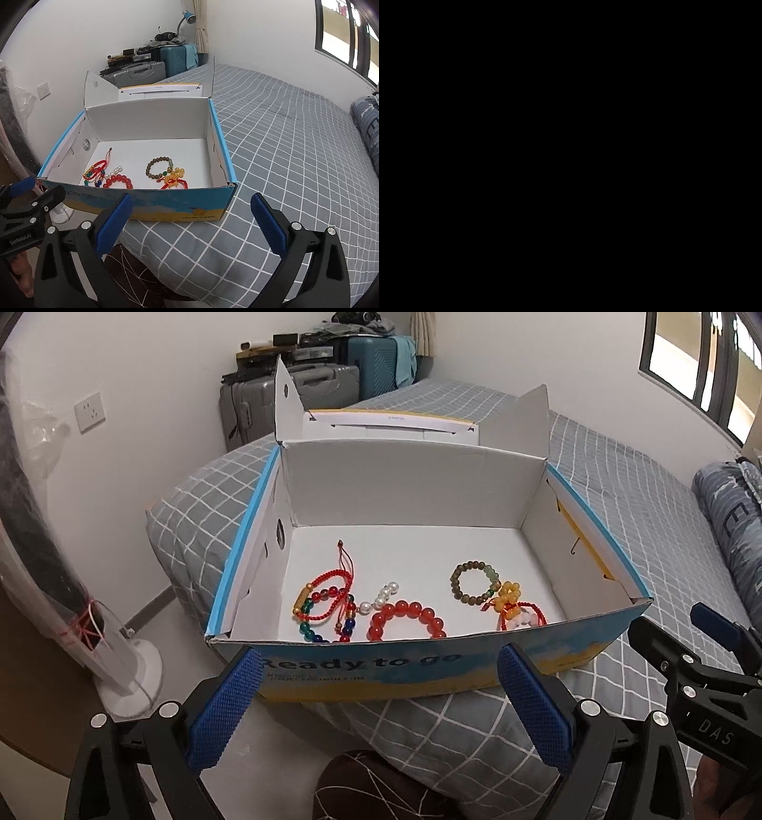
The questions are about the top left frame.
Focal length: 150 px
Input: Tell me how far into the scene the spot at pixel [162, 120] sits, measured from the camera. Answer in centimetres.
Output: 34.9 centimeters
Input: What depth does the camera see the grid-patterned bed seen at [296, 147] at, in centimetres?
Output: 39.7 centimeters
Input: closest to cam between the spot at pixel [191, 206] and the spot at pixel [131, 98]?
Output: the spot at pixel [191, 206]
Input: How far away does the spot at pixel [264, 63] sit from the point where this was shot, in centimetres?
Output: 94.4 centimeters
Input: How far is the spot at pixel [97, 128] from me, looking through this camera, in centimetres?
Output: 34.6 centimeters
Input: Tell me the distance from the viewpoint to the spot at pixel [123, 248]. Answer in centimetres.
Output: 31.4 centimeters
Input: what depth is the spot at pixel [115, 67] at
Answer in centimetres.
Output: 73.8 centimeters
